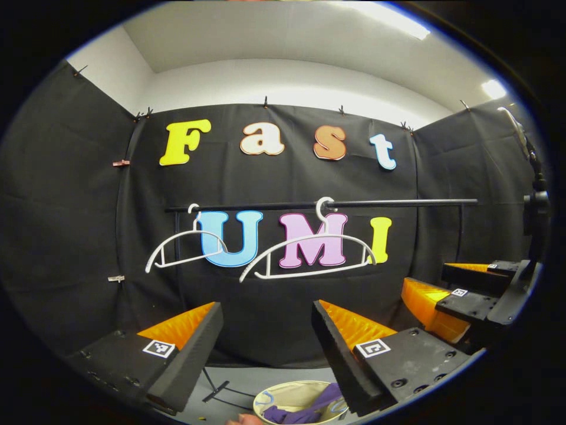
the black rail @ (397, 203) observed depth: 14.9 inches
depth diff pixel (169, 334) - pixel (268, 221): -31.7 inches
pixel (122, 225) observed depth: 30.6 inches
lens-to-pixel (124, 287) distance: 28.9 inches
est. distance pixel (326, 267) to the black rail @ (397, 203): 23.8 inches
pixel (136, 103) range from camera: 35.8 inches
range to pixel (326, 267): 34.8 inches
